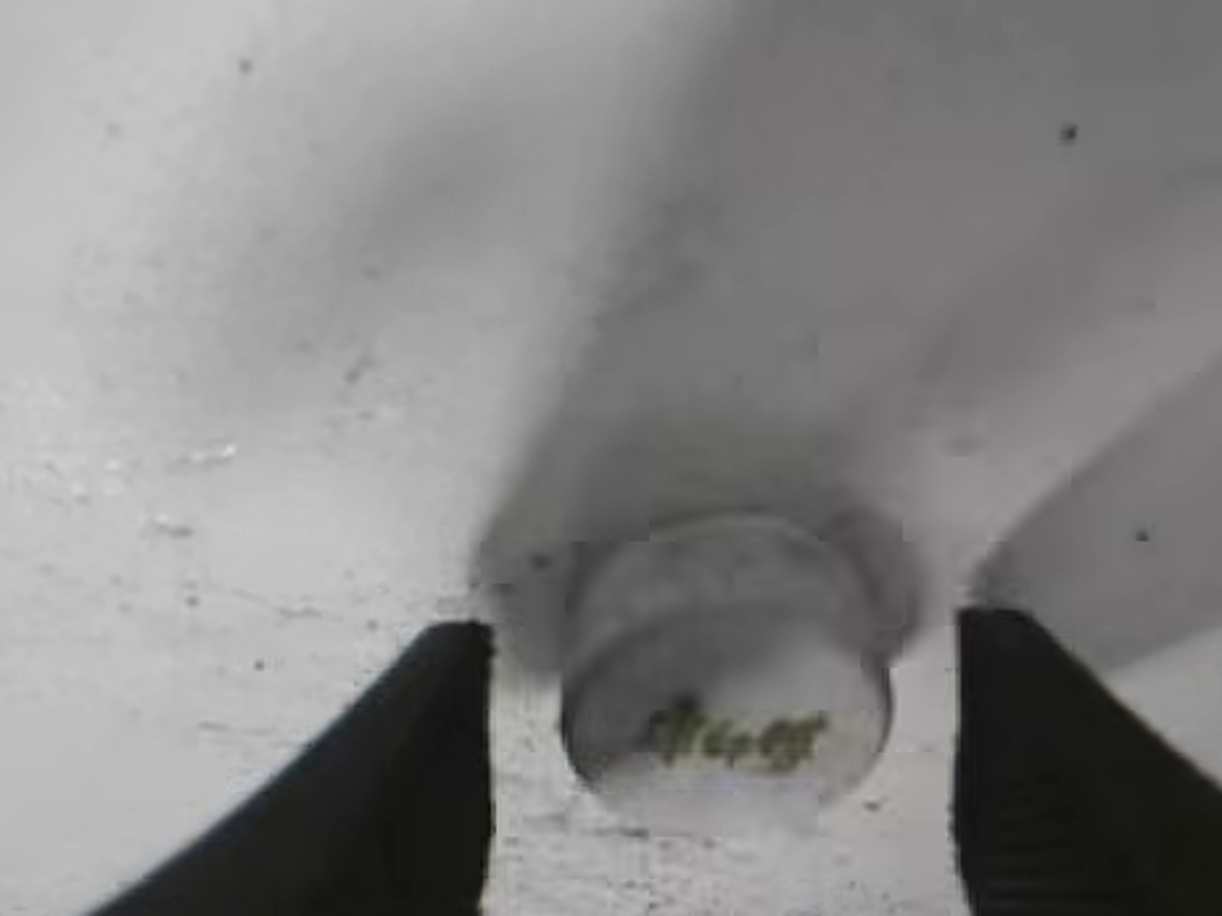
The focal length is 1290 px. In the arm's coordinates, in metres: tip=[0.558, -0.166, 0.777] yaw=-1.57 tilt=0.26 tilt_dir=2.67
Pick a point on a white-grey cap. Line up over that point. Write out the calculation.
White-grey cap: at (727, 706)
Spot straight below the gripper: (727, 721)
Error right in the image ~ 0.001 m
Error up in the image ~ 0.015 m
Image right, in the arm's axes = (cos(yaw), sin(yaw)) = (cos(-1.57), sin(-1.57)) = (0.001, -1.000)
Image up, in the arm's axes = (-sin(yaw), cos(yaw)) = (1.000, 0.001)
Move = error right * image right + error up * image up = 0.001 * (0.001, -1.000) + 0.015 * (1.000, 0.001) = (0.015, -0.001) m
Target = tip + move = (0.558, -0.166) + (0.015, -0.001) = (0.573, -0.167) m
Distance to move = sqrt(0.015**2 + (-0.001)**2) = 0.015 m
Already lined up (within 0.02 m)? 0.015 < 0.02, so yes
